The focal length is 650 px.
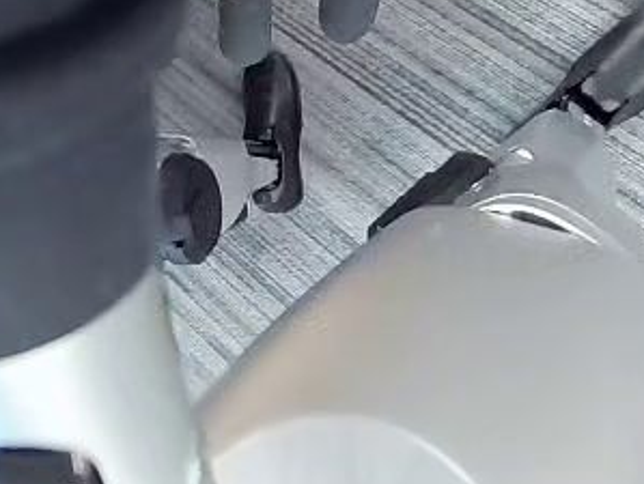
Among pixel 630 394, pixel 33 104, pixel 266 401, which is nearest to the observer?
pixel 33 104

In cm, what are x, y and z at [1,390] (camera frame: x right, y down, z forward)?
(-3.5, 1.7, 6.8)

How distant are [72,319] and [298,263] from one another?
0.756m

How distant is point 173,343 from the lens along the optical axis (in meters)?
0.083

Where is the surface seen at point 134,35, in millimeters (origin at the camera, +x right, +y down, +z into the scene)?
(-16, -18, 52)

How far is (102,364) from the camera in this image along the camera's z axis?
0.234 ft

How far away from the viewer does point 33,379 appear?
0.068 m

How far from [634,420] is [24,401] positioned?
0.171m

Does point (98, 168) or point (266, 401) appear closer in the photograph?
point (98, 168)

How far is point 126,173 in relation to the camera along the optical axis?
0.062 meters

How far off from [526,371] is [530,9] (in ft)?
1.766

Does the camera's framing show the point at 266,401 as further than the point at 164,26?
Yes

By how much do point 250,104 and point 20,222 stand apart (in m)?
0.708

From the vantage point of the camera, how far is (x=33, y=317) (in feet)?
0.208

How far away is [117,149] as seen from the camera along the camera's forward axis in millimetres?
59

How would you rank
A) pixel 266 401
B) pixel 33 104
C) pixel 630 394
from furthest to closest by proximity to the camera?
pixel 630 394
pixel 266 401
pixel 33 104

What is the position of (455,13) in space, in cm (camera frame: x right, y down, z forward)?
(12.5, -22.2, 66.2)

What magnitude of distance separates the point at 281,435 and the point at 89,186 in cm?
9.7

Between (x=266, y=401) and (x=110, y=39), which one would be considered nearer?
(x=110, y=39)

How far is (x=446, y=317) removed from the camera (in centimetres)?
18.4

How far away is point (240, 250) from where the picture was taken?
2.793 ft

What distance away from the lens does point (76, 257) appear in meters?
0.063
